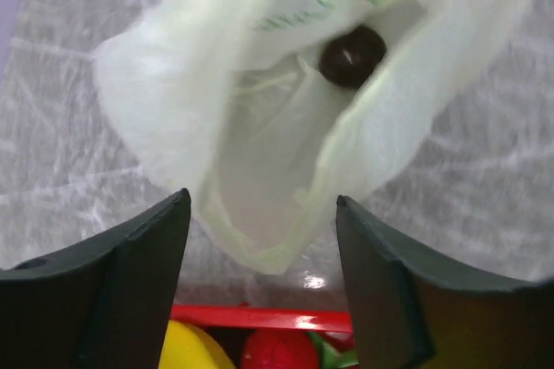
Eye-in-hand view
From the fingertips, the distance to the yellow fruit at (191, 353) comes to 178 mm.
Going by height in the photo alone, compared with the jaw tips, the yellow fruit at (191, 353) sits lower.
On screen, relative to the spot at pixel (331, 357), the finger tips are higher.
